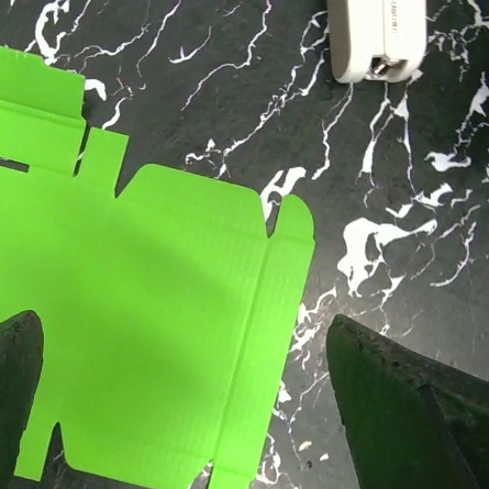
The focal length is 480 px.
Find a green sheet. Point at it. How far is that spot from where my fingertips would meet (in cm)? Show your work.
Where the fingertips would meet: at (182, 325), depth ≈ 14.9 cm
Green sheet: at (158, 282), depth ≈ 24.2 cm
Ahead = object depth − fingertip depth = 24.2 − 14.9 = 9.3 cm
Right of the fingertips ≈ -1.4 cm
Down from the fingertips ≈ -1.0 cm
Straight-line distance = √(ahead² + right² + down²) = √(9.3² + (-1.4)² + (-1.0)²) = 9.5 cm
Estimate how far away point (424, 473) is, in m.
0.088
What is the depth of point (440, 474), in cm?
8.2
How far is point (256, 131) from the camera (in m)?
0.244
